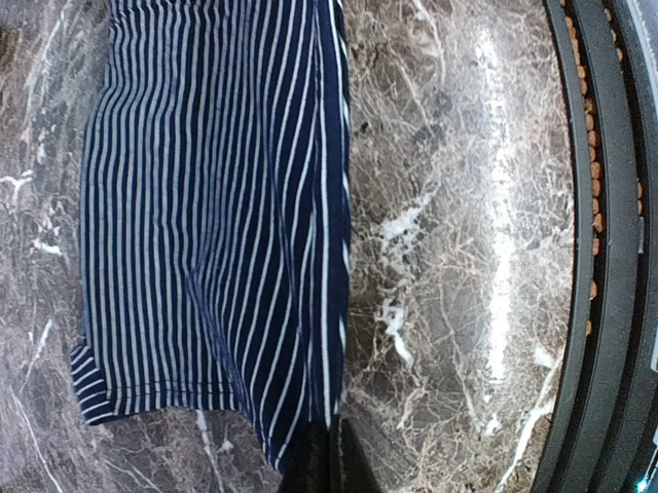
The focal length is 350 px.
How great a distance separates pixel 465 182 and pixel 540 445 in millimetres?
139

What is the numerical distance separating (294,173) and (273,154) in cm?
1.4

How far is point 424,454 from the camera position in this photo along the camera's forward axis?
0.151 meters

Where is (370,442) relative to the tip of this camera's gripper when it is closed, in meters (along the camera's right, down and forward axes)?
(0.023, 0.043, 0.064)

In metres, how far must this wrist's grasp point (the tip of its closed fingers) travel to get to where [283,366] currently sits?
0.054

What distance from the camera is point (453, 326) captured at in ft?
0.478

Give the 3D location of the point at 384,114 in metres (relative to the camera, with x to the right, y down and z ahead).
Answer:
(0.028, -0.059, 0.147)

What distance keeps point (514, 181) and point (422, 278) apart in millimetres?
60

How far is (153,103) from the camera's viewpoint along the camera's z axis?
0.520 feet

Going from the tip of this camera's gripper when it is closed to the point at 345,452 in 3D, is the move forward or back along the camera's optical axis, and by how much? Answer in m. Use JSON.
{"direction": "back", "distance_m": 0.020}

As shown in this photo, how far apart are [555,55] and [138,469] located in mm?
356

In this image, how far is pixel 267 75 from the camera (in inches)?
5.54

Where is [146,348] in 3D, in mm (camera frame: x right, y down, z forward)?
(-92, 53, 166)

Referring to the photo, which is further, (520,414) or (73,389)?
(73,389)

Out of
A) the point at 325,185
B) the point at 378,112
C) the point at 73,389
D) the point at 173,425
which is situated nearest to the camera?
the point at 325,185

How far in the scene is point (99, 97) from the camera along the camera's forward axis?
6.95 inches

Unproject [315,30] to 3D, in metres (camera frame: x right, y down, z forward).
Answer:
(-0.002, -0.090, 0.127)

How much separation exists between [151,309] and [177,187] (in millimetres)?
63

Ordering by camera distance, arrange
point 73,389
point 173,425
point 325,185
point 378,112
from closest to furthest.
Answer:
1. point 325,185
2. point 378,112
3. point 173,425
4. point 73,389

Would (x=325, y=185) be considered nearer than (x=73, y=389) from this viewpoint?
Yes

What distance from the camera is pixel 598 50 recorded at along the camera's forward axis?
12.0cm

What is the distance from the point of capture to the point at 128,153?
0.162 metres

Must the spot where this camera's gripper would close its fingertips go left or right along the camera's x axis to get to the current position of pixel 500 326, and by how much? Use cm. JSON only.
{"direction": "right", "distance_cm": 7.8}

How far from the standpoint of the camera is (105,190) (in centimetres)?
16.4

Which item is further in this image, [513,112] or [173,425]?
[173,425]

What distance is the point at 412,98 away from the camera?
0.144m

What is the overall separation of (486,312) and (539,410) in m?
0.062
